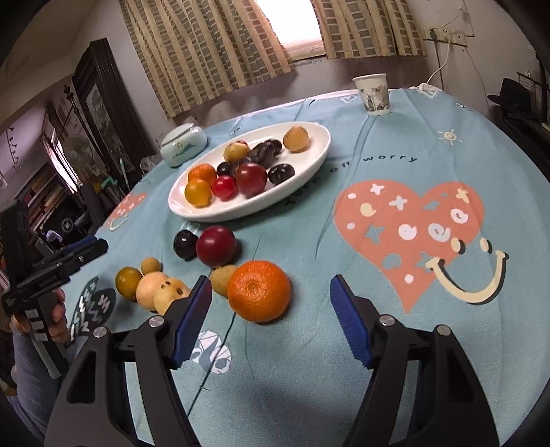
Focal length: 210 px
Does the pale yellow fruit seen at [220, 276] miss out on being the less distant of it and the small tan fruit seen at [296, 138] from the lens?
no
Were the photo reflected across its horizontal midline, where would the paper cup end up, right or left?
right
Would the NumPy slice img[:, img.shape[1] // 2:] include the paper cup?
yes
